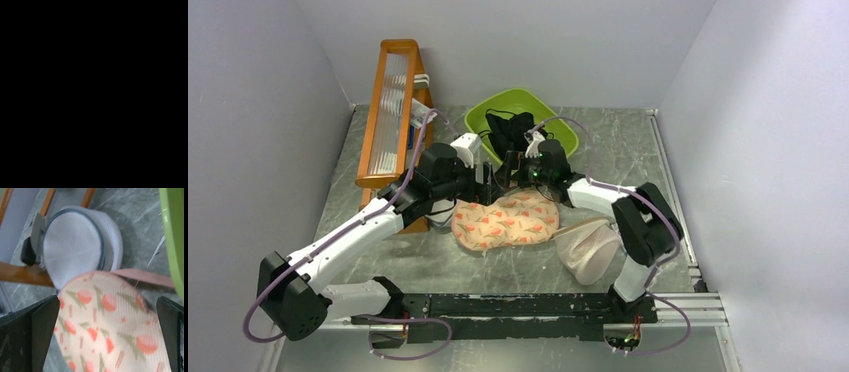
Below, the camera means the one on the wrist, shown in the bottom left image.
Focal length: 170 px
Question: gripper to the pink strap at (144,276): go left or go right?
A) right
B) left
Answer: A) right

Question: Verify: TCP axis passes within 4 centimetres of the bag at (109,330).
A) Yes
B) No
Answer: B) No

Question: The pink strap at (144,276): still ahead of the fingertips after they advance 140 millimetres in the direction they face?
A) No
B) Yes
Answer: A) No

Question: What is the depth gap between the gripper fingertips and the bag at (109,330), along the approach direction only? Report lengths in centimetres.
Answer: 1.2 centimetres

